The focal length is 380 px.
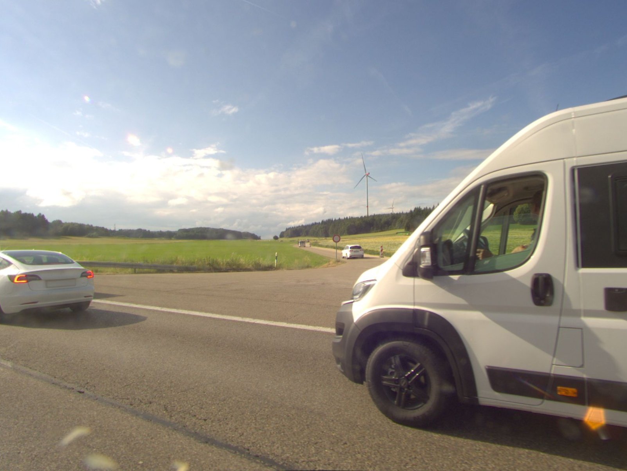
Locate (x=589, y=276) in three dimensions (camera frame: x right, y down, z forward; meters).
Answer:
(1.82, 0.26, 2.50)

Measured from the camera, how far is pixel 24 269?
7.90m

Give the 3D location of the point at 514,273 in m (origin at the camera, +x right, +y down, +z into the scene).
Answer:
(1.46, 0.27, 2.76)

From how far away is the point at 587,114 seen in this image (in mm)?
2651

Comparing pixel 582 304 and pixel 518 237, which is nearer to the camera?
pixel 582 304

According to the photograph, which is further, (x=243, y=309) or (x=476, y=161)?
(x=243, y=309)

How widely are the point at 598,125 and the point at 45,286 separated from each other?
9400 mm

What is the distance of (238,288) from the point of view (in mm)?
14128

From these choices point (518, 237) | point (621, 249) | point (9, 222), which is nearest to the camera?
point (621, 249)

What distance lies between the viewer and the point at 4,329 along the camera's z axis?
23.4 feet

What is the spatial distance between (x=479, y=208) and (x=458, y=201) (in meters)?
0.22

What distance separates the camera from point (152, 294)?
12.3 meters

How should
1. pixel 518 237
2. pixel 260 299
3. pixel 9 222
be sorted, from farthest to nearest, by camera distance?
pixel 9 222 > pixel 260 299 > pixel 518 237

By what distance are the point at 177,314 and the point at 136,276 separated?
12.9 metres

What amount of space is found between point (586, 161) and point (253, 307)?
7.93 meters

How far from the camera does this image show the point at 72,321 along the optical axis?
309 inches

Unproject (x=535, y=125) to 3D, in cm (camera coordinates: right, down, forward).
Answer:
(163, -77, 281)

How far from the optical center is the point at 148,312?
895 centimetres

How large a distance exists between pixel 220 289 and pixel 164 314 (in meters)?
5.02

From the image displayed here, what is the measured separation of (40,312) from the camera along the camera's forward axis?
9.00 meters

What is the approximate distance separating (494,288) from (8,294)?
8.88 metres

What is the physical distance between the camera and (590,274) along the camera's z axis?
252cm

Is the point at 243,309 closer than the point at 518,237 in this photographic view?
No
